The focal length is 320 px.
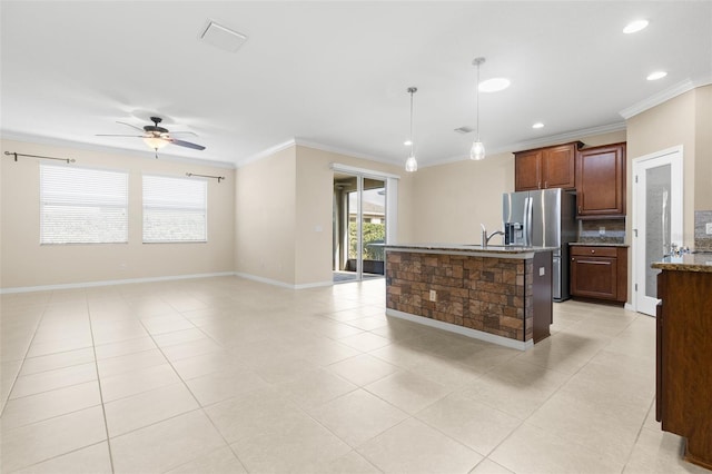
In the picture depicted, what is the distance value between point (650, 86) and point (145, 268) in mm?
8883

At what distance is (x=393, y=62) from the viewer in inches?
126

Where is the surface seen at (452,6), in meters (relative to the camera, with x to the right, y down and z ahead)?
(0.71, -1.70, 2.39)

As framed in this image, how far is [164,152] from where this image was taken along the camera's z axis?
277 inches

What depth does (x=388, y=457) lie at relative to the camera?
1.55 metres

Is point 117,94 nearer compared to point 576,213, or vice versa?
point 117,94

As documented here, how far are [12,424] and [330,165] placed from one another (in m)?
5.55

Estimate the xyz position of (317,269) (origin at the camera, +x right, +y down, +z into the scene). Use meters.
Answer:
(-0.76, 0.65, 6.41)

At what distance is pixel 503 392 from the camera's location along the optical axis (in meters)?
2.19

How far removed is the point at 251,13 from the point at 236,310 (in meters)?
3.46

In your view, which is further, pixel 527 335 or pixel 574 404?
pixel 527 335

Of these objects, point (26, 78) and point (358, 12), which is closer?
point (358, 12)

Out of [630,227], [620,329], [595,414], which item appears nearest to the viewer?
[595,414]

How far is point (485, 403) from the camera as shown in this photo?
6.70ft

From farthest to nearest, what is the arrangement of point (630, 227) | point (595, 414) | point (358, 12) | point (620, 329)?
point (630, 227) → point (620, 329) → point (358, 12) → point (595, 414)

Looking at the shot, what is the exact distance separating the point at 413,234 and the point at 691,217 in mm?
5222

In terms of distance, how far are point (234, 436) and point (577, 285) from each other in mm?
5244

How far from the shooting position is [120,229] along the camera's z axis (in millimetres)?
6684

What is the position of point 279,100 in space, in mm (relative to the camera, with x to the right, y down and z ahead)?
(-990, -1770, 4211)

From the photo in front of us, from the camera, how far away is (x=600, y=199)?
493cm

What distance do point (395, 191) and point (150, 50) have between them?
573 centimetres

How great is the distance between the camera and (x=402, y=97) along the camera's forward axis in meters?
4.04

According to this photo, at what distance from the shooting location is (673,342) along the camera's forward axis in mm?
1594
